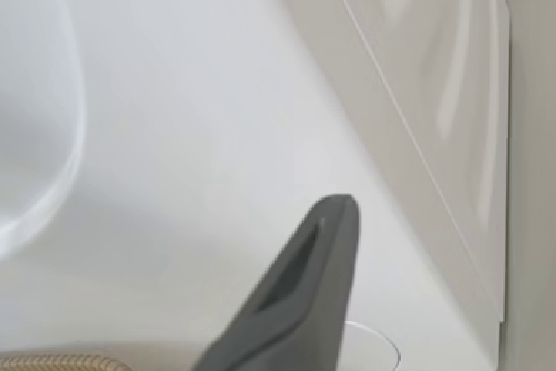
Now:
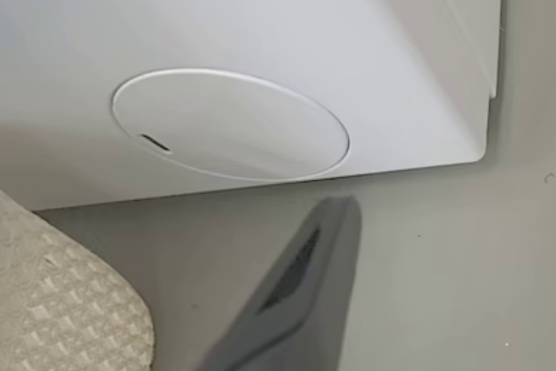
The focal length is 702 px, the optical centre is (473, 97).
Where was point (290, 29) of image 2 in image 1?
[373, 288]
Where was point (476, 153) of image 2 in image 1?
[491, 367]
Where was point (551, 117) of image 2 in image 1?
[544, 338]
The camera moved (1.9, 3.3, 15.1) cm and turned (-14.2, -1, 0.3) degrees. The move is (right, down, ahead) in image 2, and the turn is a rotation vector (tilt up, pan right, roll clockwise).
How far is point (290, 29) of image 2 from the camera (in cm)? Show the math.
In image 1: (373, 288)
Lens distortion: small
Corrected for the turn = (373, 288) rotated by (14.2, 1, -0.3) degrees = (389, 110)
Disparity in x = 389 - 290 = 99 px
Pixels from centre = 389 - 473 = -84 px
Depth = (focal length · move right - pixels from centre · move ahead) / disparity = (702 · 1.9 - (-84) · 15.1) / 99 = (1333.8 - (-1268.4)) / 99 = 2602.2 / 99 = 26.3 cm
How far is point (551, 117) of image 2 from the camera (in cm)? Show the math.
In image 1: (544, 338)
Lens distortion: small
Corrected for the turn = (544, 338) rotated by (14.2, 1, -0.3) degrees = (553, 155)
Disparity in y = 155 - 117 = 38 px
Pixels from centre = 155 - 97 = 58 px
Depth = (focal length · move down - pixels from centre · move ahead) / disparity = (702 · 3.3 - 58 · 15.1) / 38 = (2316.6 - 875.8) / 38 = 1440.8 / 38 = 37.9 cm
